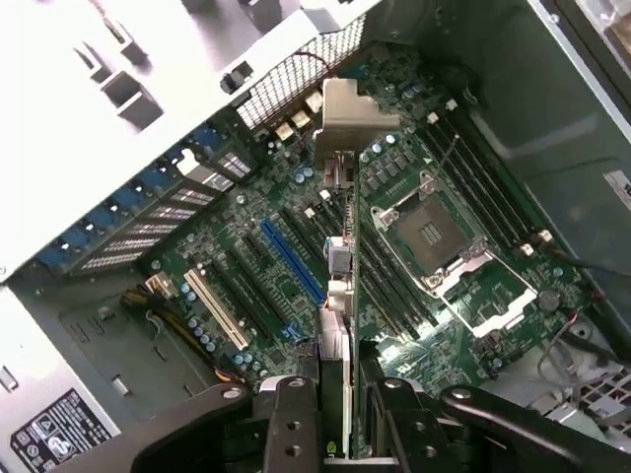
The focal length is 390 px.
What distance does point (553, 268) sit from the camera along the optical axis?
1.176 ft

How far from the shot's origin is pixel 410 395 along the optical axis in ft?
0.34

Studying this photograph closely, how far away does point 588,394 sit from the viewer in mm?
356

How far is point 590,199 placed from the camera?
0.931 ft

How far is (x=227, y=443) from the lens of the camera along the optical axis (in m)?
0.10

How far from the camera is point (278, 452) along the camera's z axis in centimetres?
7.4

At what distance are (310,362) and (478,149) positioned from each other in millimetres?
297

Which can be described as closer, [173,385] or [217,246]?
[173,385]

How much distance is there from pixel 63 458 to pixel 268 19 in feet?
1.24

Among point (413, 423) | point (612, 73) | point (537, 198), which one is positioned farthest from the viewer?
point (537, 198)

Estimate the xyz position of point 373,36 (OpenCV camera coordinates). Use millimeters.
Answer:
(46, -161, 303)

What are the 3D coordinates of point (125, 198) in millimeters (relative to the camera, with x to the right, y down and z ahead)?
(-117, -26, 238)

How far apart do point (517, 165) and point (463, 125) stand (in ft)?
0.19

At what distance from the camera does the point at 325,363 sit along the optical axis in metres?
0.13

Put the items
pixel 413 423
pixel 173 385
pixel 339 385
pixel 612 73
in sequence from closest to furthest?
pixel 413 423
pixel 339 385
pixel 612 73
pixel 173 385

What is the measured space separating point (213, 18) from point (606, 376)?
1.654 feet

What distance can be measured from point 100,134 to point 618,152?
0.42 m

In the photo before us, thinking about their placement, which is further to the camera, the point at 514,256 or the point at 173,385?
the point at 514,256

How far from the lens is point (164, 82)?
1.222 feet

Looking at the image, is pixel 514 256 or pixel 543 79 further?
pixel 514 256

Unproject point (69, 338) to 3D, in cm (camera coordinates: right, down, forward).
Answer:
(-14.9, 5.9, 23.4)

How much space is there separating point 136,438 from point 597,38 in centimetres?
27.0

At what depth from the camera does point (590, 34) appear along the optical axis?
20.5 centimetres
